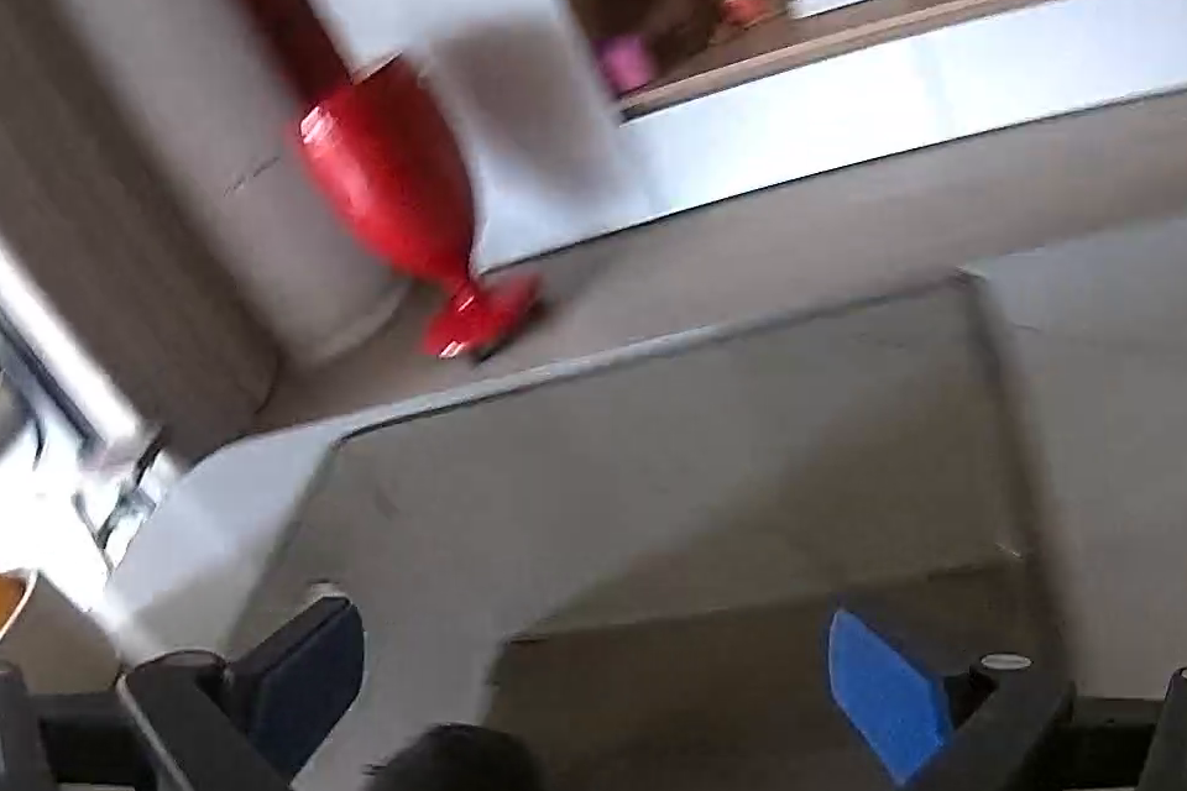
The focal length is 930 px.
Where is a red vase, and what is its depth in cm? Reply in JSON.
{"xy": [380, 146], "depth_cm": 165.0}
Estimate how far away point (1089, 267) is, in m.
0.472
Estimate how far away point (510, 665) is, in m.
0.440
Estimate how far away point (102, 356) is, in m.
1.792
